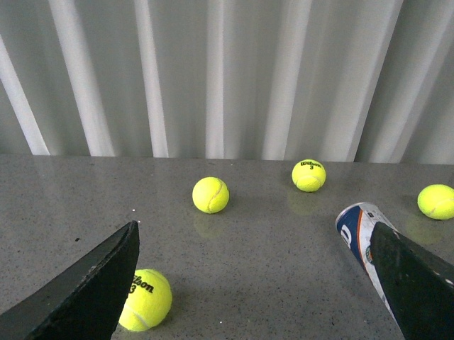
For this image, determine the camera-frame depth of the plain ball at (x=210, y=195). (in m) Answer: 0.496 metres
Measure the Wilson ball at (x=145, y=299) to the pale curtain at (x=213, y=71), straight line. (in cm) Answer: 46.8 centimetres
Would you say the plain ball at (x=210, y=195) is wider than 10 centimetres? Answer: No
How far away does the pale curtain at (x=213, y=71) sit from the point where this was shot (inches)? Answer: 23.8 inches
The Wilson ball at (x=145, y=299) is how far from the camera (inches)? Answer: 12.1 inches
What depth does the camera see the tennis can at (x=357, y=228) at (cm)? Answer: 38.2 centimetres
